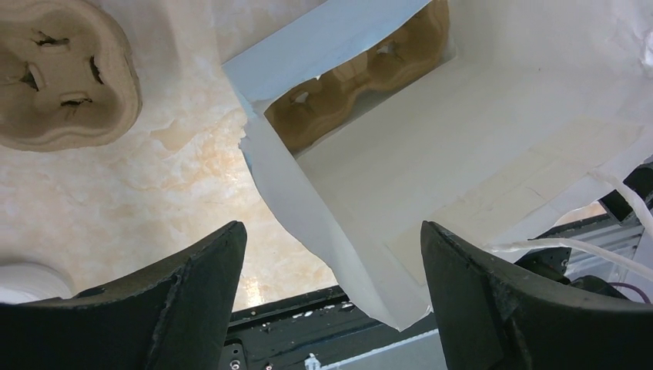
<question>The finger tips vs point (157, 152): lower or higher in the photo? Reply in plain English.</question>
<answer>The finger tips are lower in the photo.</answer>
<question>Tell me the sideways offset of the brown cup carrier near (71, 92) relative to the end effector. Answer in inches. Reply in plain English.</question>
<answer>Should be 8.5 inches to the left.</answer>
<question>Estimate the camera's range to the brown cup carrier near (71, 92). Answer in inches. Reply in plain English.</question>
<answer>The brown cup carrier near (71, 92) sits about 10.7 inches away.</answer>
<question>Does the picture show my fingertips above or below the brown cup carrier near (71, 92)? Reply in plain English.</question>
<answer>In the picture, the fingertips are below the brown cup carrier near (71, 92).</answer>
